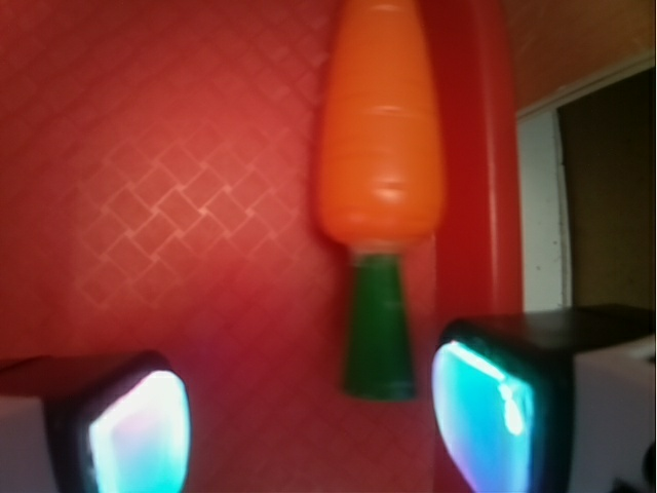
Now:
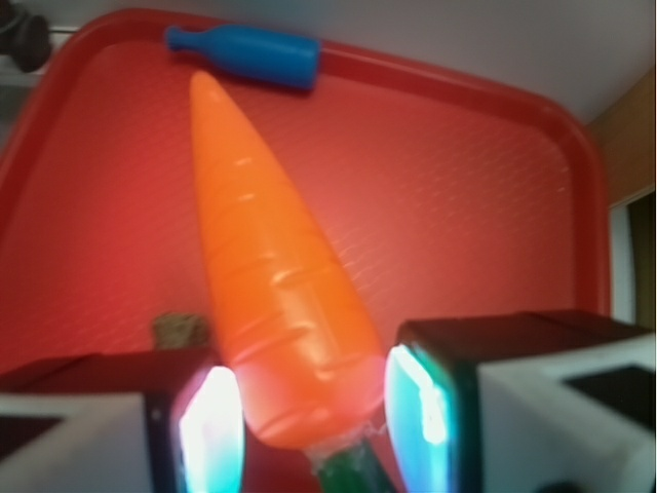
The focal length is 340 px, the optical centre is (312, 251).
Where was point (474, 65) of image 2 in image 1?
out of view
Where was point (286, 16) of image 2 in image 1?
out of view
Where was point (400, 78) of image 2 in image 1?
out of view
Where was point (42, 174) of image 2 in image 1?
out of view
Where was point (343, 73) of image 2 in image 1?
out of view
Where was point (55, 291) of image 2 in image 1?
out of view
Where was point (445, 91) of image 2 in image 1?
out of view
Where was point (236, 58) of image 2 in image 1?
out of view
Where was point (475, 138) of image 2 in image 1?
out of view
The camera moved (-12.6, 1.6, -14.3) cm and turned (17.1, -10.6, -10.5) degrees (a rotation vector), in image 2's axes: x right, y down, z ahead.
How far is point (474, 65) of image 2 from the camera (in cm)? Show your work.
Same point in image 1: out of view, so can't triangulate
Estimated depth ≈ 26.0 cm
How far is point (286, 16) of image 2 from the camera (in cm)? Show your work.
Same point in image 1: out of view, so can't triangulate
Estimated depth ≈ 25.1 cm
